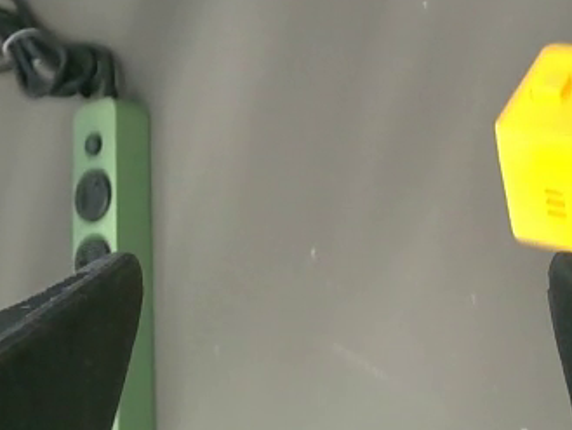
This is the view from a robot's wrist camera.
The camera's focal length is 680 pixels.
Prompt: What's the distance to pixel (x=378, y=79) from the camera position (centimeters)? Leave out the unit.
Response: 37.8

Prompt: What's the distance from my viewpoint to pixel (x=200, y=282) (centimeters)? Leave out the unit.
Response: 45.0

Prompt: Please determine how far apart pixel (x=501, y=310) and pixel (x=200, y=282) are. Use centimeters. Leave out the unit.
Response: 20.2

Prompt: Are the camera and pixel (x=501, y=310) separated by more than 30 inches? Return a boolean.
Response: false

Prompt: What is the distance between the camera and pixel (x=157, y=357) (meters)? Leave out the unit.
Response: 0.468

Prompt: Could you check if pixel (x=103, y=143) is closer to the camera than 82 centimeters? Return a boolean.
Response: true

